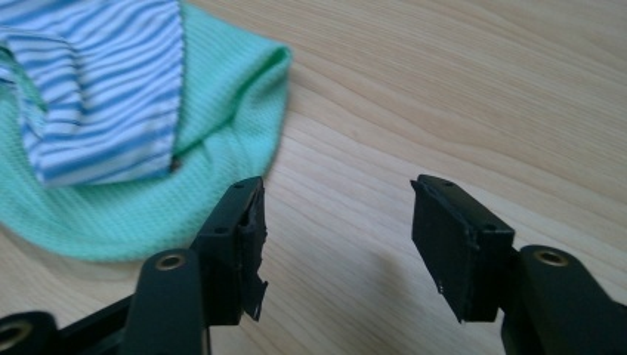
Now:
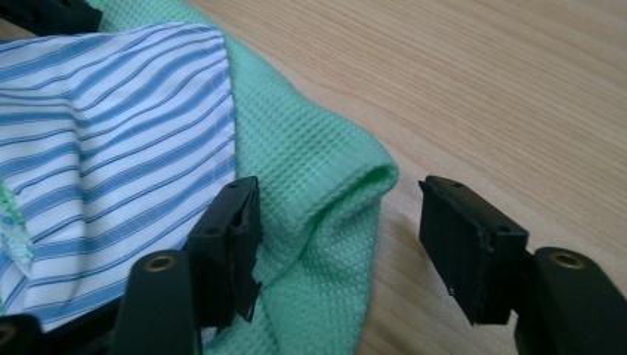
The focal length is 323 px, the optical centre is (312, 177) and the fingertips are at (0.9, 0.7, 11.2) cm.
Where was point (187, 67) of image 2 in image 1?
[149, 11]
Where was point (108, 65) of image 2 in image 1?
[93, 13]
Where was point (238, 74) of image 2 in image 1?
[190, 14]
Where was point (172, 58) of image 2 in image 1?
[138, 5]
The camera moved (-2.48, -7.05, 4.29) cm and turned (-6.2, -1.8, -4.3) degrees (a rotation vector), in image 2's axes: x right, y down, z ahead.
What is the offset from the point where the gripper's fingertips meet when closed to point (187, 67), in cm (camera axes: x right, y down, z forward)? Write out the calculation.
In image 1: (149, 11)
Lens distortion: small
Corrected for the turn = (149, 11) rotated by (6.2, 1.8, 4.3) degrees = (166, -45)
Parallax in y = -45 − 67 = -112 px
Pixels from centre = -45 − 177 = -222 px
Depth = (focal length × move down − pixels from centre × move ahead) / parallax = (323 × (-7.05) − (-222) × 4.29) / (-112) = (-2277.15 − (-952.38)) / (-112) = -1324.77 / (-112) = 11.8 cm
Right of the camera = (x − centre x) × depth / focal length = (187 − 312) × 11.8 / 323 = -4.6 cm
Down from the camera = (y − centre y) × depth / focal length = (67 − 177) × 11.8 / 323 = -4.0 cm
Offset = (right, down, depth) − fingertips = (-4.6, -4.0, 11.8) − (0.9, 0.7, 11.2) = (-5.5, -4.7, 0.6) cm
Is that point where the fingertips would close? no
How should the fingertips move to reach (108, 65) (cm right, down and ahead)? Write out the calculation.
In image 1: (93, 13)
Lens distortion: small
Corrected for the turn = (93, 13) rotated by (6.2, 1.8, 4.3) degrees = (108, -46)
Parallax in y = -46 − 65 = -111 px
Pixels from centre = -46 − 177 = -223 px
Depth = (focal length × move down − pixels from centre × move ahead) / parallax = (323 × (-7.05) − (-223) × 4.29) / (-111) = (-2277.15 − (-956.67)) / (-111) = -1320.48 / (-111) = 11.9 cm
Right of the camera = (x − centre x) × depth / focal length = (108 − 312) × 11.9 / 323 = -7.5 cm
Down from the camera = (y − centre y) × depth / focal length = (65 − 177) × 11.9 / 323 = -4.1 cm
Offset = (right, down, depth) − fingertips = (-7.5, -4.1, 11.9) − (0.9, 0.7, 11.2) = (-8.4, -4.8, 0.7) cm
Is that point where the fingertips would close? no
